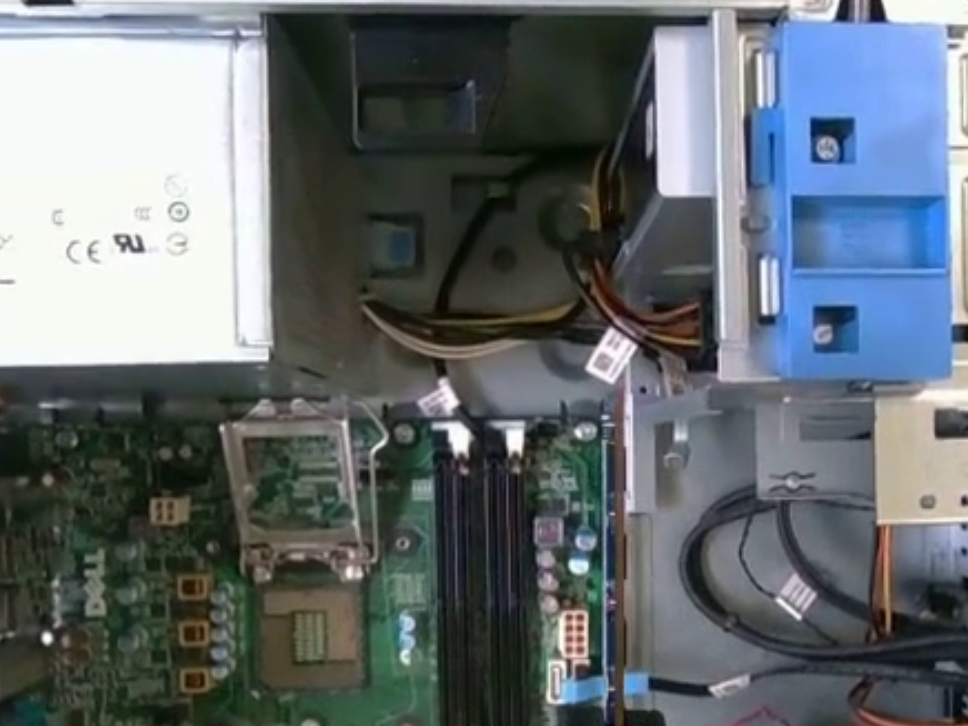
Tell me if the blue drive bracket located at <851, 143> would slide into a 0.026 m opening without touching the sides. Answer yes or no.
No.
distance camera the blue drive bracket located at <851, 143>
A rough figure will do.
0.20 m.
Figure out the length of the blue drive bracket located at <851, 143>. A rough figure will do.
0.08 m.
